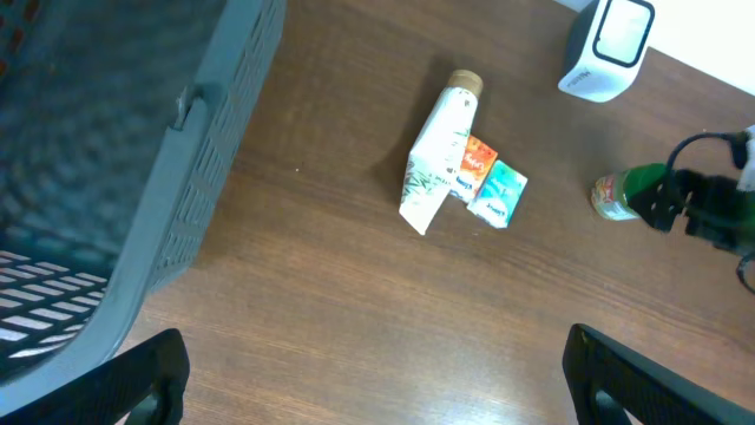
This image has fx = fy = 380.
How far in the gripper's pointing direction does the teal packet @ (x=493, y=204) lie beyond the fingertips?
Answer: 37.3cm
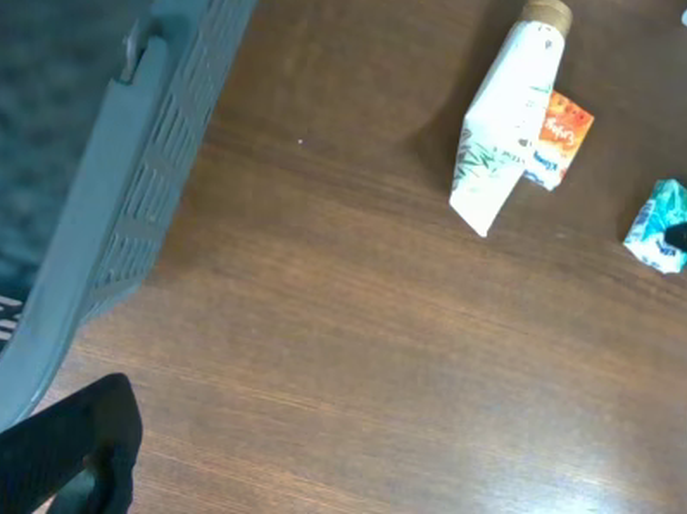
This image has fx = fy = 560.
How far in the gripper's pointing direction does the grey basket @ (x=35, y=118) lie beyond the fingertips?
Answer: 33.4cm
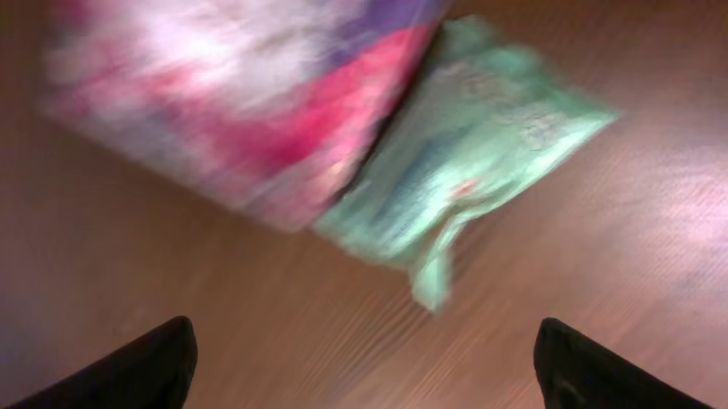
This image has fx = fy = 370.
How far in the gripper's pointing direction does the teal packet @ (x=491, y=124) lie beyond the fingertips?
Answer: 7.7cm
